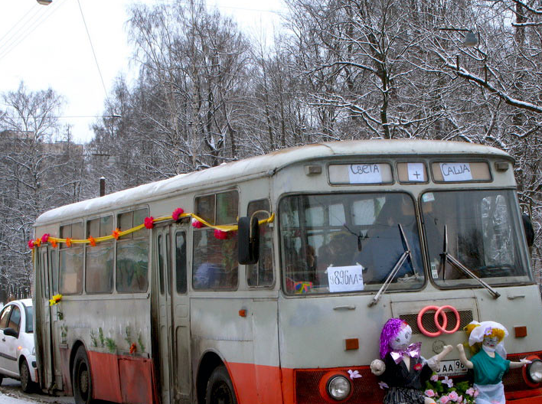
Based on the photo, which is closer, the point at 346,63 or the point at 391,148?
the point at 391,148

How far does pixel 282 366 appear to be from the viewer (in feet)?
25.4

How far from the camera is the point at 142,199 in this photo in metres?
11.3

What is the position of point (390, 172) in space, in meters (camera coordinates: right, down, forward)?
(1.04, -0.26, 8.17)

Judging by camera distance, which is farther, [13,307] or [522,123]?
[522,123]

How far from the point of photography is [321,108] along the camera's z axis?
31.0 meters

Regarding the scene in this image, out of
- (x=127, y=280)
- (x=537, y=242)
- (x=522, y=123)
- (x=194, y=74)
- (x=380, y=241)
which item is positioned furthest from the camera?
(x=194, y=74)

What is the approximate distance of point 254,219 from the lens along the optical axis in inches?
314

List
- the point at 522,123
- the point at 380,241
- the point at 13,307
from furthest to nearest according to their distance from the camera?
the point at 522,123 → the point at 13,307 → the point at 380,241

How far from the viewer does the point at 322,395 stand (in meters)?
7.51

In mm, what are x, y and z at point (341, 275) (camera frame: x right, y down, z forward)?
(584, 603, 7724)

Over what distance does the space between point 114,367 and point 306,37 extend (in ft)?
78.5

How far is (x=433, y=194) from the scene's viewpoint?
8.23 meters

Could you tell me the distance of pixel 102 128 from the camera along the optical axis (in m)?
64.0

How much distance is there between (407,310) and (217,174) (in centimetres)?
256

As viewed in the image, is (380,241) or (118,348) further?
(118,348)

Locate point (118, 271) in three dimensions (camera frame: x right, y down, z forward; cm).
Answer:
(-193, 88, 1191)

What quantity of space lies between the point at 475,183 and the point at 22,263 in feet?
177

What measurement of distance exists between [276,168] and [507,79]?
604 inches

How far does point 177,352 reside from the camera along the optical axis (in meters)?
10.1

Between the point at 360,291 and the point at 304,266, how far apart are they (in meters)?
0.51

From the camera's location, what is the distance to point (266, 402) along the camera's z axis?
8.04 meters

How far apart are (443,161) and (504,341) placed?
168 centimetres
